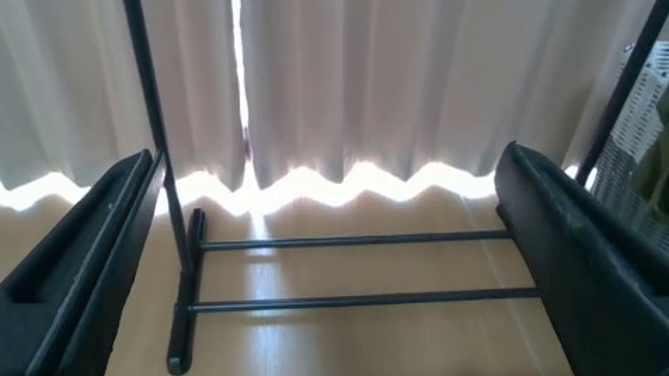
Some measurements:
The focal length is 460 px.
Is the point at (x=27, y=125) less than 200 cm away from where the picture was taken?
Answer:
yes
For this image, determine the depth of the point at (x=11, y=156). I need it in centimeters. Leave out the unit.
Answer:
109
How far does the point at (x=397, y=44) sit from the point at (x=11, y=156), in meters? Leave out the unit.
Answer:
0.97
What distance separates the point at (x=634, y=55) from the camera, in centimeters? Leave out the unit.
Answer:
74
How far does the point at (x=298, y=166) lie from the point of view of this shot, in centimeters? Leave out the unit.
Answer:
118
